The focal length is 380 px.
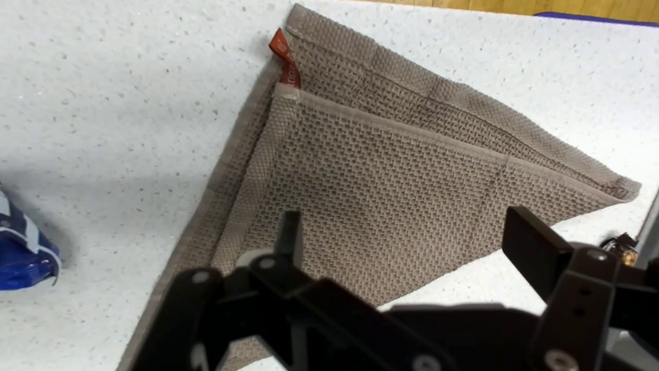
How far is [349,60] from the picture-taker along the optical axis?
25.1 cm

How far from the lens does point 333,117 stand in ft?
0.879

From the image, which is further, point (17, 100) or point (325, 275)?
point (325, 275)

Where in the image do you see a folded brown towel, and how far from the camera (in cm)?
(380,170), 29.2 cm

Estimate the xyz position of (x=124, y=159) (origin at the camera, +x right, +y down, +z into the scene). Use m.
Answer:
(-0.138, -0.014, 0.249)

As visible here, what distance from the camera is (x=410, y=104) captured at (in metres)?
0.276

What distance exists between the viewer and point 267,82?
0.247 metres

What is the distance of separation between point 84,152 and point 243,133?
100 mm

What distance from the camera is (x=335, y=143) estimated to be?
0.901ft

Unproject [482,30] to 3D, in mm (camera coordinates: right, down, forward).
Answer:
(107, -108, 269)

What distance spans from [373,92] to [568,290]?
20.0 cm

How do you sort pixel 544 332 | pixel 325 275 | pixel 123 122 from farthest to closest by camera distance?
pixel 325 275, pixel 123 122, pixel 544 332

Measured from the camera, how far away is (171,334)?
0.084m

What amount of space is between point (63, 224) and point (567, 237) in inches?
17.15

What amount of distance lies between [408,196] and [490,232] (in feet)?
0.289

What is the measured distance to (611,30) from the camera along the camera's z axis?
29.3cm

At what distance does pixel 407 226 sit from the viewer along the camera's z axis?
1.041 feet

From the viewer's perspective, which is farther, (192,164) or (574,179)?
(574,179)
